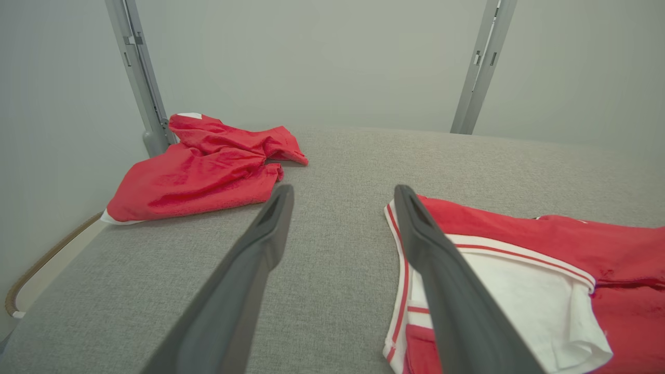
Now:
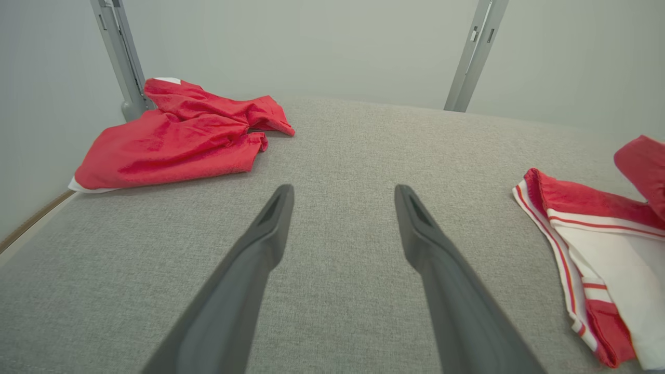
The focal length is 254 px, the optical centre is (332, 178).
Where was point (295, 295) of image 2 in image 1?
[314, 323]
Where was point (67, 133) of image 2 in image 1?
[92, 163]
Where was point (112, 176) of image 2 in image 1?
[143, 209]
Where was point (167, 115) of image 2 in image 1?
[191, 150]
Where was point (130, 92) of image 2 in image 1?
[150, 121]
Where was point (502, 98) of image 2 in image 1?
[509, 117]
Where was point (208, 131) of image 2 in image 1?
[229, 164]
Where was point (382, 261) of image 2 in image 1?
[395, 289]
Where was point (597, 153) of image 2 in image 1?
[605, 173]
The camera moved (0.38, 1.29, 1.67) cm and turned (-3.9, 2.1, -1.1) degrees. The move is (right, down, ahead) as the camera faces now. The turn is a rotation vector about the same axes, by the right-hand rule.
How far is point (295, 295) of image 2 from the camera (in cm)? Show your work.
Match in image 1: (314, 323)
Lens distortion: small
Corrected for the turn = (314, 323) rotated by (3.9, -2.1, 1.1) degrees = (303, 301)
Disparity in x = 303 - 295 = 8 px, too small to triangulate
Depth by eye ~ 18.8 cm
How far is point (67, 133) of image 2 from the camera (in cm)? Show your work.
Match in image 1: (92, 163)
Lens distortion: too large to triangulate
Depth by eye ~ 53.1 cm
